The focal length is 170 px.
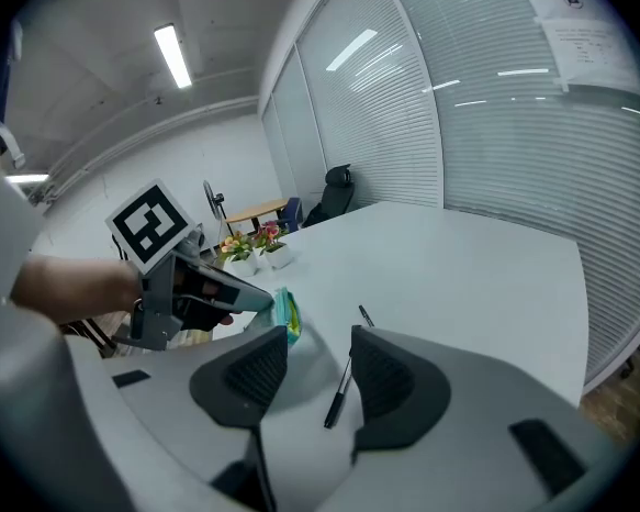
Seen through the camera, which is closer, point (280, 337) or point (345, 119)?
point (280, 337)

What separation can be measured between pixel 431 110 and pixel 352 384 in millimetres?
964

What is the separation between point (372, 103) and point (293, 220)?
1121mm

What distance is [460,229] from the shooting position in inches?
18.67

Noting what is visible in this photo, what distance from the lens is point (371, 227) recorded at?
658 mm

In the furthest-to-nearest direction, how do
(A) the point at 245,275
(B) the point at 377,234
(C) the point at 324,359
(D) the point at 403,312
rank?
(B) the point at 377,234, (A) the point at 245,275, (D) the point at 403,312, (C) the point at 324,359

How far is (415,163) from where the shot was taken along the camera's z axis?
28.06 inches

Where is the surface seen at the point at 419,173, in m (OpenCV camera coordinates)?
(0.514, -0.418, 0.718)

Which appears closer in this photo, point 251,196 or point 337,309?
point 337,309

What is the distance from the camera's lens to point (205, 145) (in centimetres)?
242.8

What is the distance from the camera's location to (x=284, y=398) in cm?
20.0

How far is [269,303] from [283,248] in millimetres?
331

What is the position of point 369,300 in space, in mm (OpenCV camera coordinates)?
(102, 93, 334)

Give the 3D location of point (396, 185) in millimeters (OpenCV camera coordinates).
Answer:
(456, -414, 881)

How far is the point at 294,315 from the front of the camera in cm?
19.0

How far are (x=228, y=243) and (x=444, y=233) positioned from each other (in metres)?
0.707

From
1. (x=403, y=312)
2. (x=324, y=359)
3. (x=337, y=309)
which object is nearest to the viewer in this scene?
(x=324, y=359)

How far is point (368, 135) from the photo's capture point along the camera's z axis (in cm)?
88.6

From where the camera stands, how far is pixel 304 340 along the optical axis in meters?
0.287

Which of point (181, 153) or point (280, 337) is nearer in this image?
point (280, 337)

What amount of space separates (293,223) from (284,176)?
1.618 meters

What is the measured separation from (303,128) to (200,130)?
8.128 ft

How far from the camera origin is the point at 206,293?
148 mm
